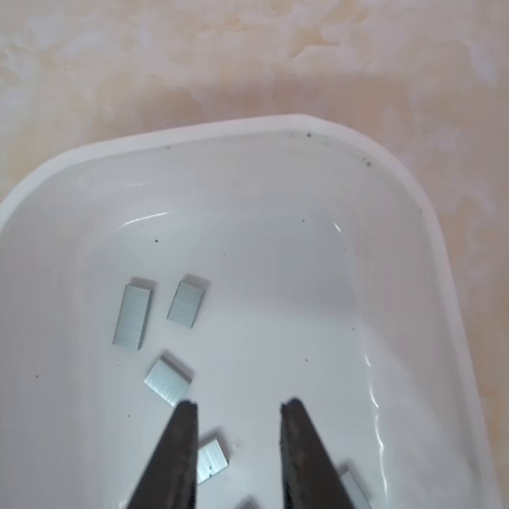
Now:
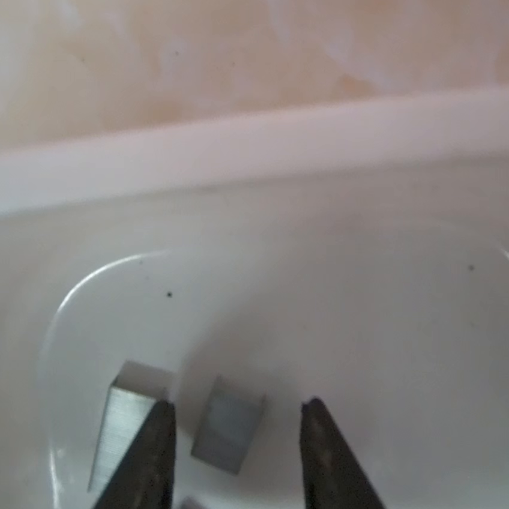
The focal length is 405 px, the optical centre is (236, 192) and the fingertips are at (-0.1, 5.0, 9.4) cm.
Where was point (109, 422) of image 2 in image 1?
[125, 304]
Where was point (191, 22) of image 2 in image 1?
[167, 113]
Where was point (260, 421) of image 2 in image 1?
[202, 301]
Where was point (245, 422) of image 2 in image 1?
[194, 300]
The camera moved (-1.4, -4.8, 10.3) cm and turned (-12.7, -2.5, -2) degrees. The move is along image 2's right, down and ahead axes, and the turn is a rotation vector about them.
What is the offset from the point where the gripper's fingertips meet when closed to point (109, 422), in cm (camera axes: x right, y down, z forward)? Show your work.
In image 1: (125, 304)
Lens distortion: small
Corrected for the turn = (125, 304) rotated by (12.7, 2.5, 2) degrees = (145, 207)
Parallax in y = 207 - 422 = -215 px
Pixels from centre = 207 - 192 = 15 px
Depth = (focal length * move down - pixels from centre * move ahead) / parallax = (405 * (-4.8) - 15 * 10.3) / (-215) = (-1944 - 154.5) / (-215) = -2098.5 / (-215) = 9.8 cm
Right of the camera ≈ -3.0 cm
Down from the camera ≈ 5.2 cm
Offset = (right, down, depth) - fingertips = (-3.0, 5.2, 9.8) - (-0.1, 5.0, 9.4) = (-2.9, 0.2, 0.4) cm
Between the fingers? maybe
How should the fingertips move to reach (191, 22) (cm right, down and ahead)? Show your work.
In image 1: (167, 113)
Lens distortion: small
Corrected for the turn = (167, 113) rotated by (12.7, 2.5, 2) degrees = (185, 13)
Parallax in y = 13 - 22 = -9 px, too small to triangulate
Depth by eye ≈ 10.0 cm
Right of the camera ≈ -1.1 cm
Down from the camera ≈ -3.9 cm
Offset = (right, down, depth) - fingertips = (-1.1, -3.9, 10.0) - (-0.1, 5.0, 9.4) = (-1.0, -8.9, 0.6) cm
Between the fingers? no
